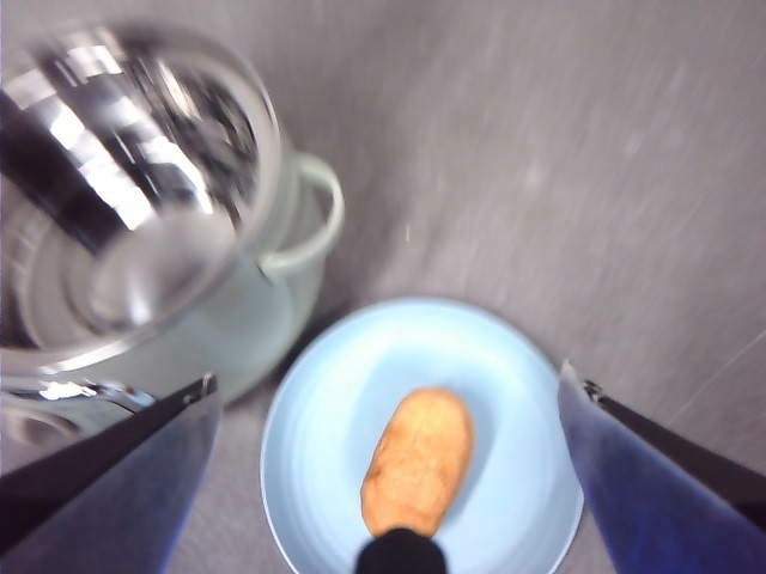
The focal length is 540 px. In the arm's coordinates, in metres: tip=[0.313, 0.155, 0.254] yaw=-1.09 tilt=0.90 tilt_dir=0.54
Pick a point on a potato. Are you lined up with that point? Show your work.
Potato: pixel (419, 459)
Spot straight below the gripper: (410, 504)
Offset right in the image: about 0.006 m
Offset up in the image: about 0.022 m
Image right, in the arm's axes = (cos(yaw), sin(yaw)) = (cos(-1.09), sin(-1.09)) = (0.462, -0.887)
Image up, in the arm's axes = (-sin(yaw), cos(yaw)) = (0.887, 0.462)
Move = offset right * image right + offset up * image up = 0.006 * (0.462, -0.887) + 0.022 * (0.887, 0.462) = (0.022, 0.005) m
New position = tip + move = (0.313, 0.155) + (0.022, 0.005) = (0.335, 0.160) m
Length of the move = sqrt(0.022^2 + 0.005^2) = 0.023 m
Lined up (within 0.02 m)? 0.023 >= 0.02, so no
